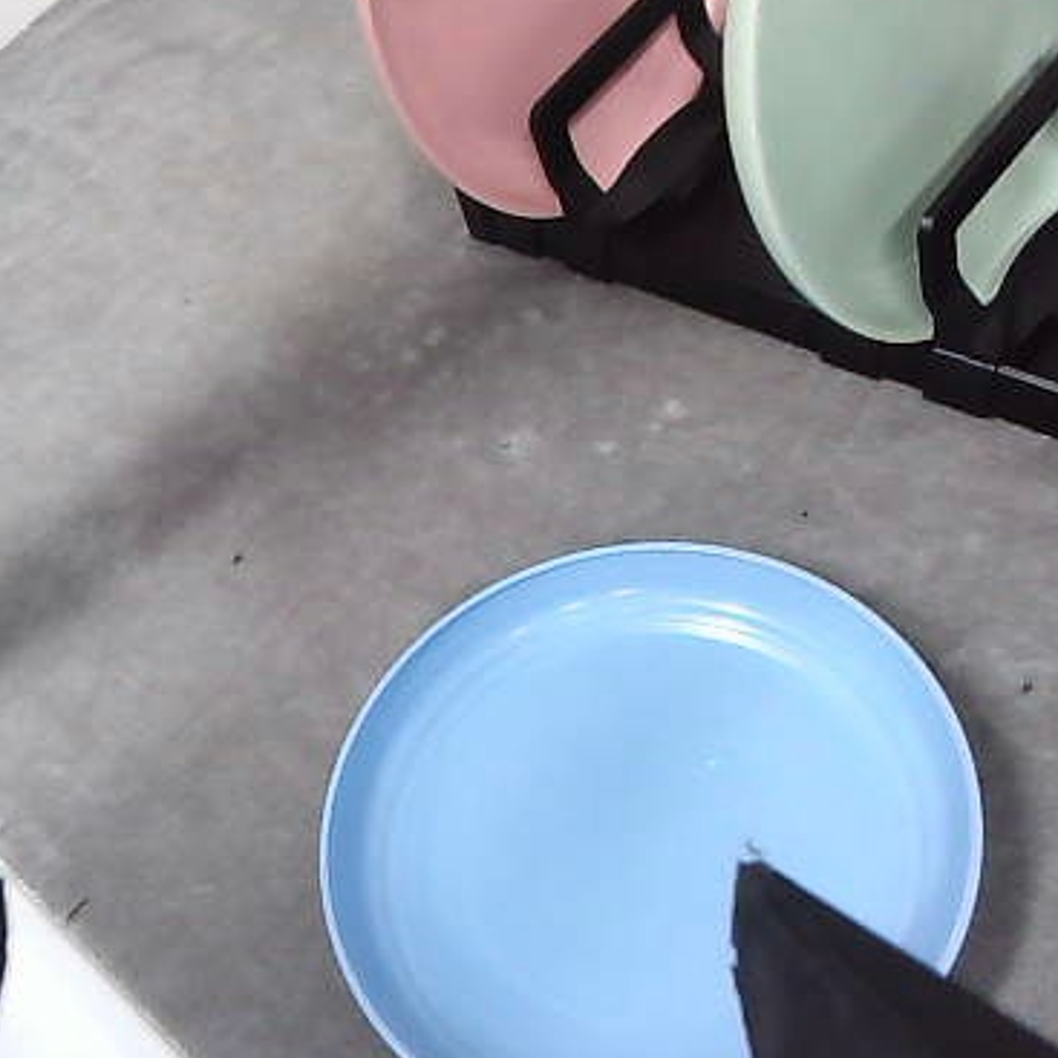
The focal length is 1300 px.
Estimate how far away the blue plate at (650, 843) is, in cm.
39.7
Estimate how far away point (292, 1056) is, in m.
0.42
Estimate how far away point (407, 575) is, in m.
0.51
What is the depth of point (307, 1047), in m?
0.42
